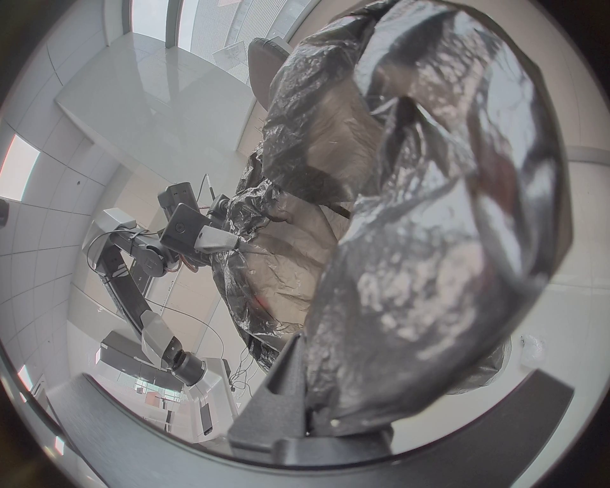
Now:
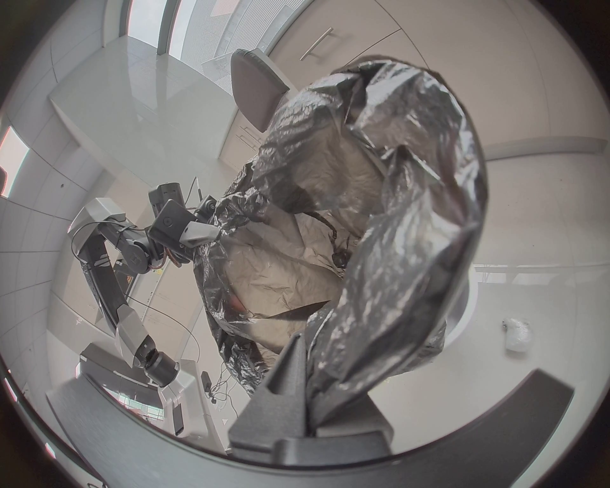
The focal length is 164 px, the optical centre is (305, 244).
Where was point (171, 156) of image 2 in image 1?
[188, 150]
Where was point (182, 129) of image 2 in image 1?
[197, 122]
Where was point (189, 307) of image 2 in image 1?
[209, 295]
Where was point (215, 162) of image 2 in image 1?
[234, 155]
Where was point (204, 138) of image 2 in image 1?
[221, 130]
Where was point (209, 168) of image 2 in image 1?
[227, 161]
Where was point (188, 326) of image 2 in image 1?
[208, 313]
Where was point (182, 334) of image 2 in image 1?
[202, 320]
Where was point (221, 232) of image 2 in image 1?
moved
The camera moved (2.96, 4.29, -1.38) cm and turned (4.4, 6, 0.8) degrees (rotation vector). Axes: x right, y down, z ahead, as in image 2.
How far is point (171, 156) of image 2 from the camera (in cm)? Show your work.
Match in image 1: (188, 150)
Lens distortion: too large to triangulate
Depth: about 85.1 cm
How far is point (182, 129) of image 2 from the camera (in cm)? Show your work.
Match in image 1: (197, 122)
Lens distortion: too large to triangulate
Depth: about 86.4 cm
